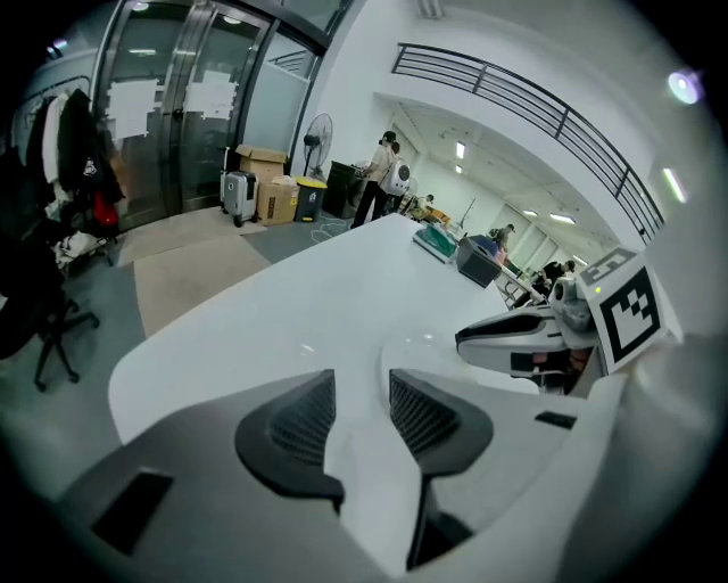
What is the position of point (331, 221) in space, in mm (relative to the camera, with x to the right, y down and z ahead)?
(-462, -1023, 2523)

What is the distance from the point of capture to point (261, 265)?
1304 millimetres

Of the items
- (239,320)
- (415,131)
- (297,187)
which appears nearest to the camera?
(239,320)

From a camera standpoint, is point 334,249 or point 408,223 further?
point 408,223

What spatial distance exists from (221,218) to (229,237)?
0.49 meters

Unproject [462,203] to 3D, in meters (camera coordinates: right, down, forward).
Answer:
(3.790, -3.186, 5.535)

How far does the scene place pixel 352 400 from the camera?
0.15 meters

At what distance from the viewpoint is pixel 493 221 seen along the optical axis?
5252mm

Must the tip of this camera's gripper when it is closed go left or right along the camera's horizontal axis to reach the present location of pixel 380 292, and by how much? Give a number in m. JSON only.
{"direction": "right", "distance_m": 0.027}

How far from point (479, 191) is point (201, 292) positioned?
24.988 feet

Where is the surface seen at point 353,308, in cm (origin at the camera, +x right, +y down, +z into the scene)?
(-1.3, 3.1, 26.1)

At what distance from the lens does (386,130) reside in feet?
10.48

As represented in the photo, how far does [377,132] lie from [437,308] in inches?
172.11

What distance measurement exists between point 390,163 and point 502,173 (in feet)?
13.89

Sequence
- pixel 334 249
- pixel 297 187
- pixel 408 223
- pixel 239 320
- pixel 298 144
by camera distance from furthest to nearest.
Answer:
pixel 298 144, pixel 297 187, pixel 408 223, pixel 334 249, pixel 239 320

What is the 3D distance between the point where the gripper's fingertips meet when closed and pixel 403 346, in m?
0.14

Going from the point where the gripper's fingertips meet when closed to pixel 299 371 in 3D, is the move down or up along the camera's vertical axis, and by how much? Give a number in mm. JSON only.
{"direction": "down", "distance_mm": 31}

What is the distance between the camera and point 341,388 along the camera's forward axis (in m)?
0.16

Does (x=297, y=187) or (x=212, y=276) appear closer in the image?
(x=212, y=276)

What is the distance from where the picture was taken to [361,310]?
0.860 feet

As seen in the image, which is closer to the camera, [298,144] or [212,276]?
[212,276]

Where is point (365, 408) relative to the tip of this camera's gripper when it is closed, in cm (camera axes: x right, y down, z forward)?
(-0.4, 6.8, 4.2)

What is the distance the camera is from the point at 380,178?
192.5cm

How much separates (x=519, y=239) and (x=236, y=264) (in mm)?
7922

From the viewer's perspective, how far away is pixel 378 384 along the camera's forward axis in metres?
0.18

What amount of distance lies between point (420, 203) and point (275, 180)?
3964mm

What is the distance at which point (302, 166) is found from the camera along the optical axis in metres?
2.40
